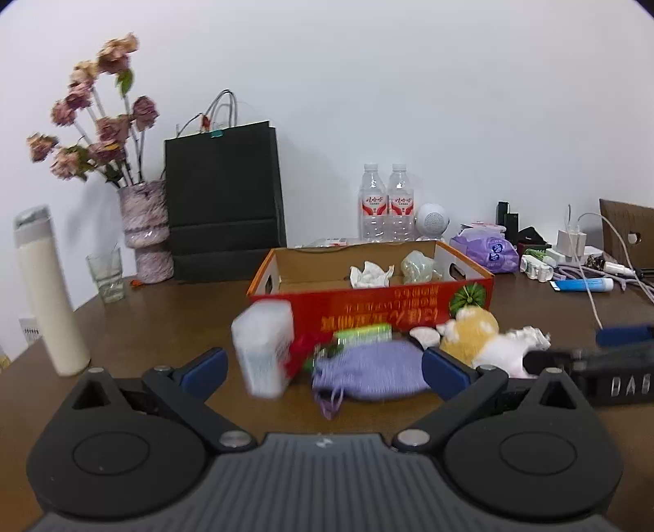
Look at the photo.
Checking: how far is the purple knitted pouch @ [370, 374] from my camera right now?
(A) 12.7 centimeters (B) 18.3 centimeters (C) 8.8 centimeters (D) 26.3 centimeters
(D) 26.3 centimeters
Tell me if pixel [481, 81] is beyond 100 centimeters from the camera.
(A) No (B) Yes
(A) No
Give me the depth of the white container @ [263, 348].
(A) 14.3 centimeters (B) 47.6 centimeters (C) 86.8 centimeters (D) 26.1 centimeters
(D) 26.1 centimeters
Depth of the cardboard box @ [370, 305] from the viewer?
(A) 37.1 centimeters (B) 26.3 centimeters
(A) 37.1 centimeters
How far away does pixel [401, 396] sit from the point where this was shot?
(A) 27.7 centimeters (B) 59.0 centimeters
(A) 27.7 centimeters
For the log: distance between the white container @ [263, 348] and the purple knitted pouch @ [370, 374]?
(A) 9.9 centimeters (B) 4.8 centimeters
(A) 9.9 centimeters
